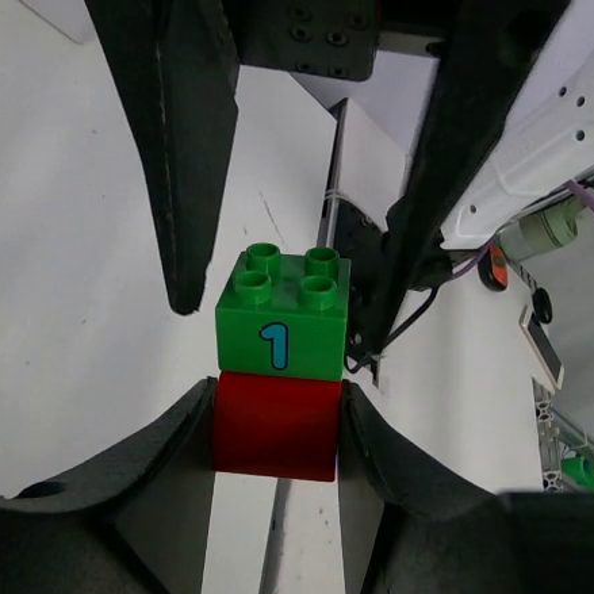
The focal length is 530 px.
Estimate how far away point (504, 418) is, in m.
0.783
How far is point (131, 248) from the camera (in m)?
0.413
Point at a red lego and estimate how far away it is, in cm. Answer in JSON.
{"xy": [276, 426], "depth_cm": 13.0}
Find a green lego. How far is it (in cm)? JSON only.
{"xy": [280, 311], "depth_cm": 12.3}
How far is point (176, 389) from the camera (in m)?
0.402
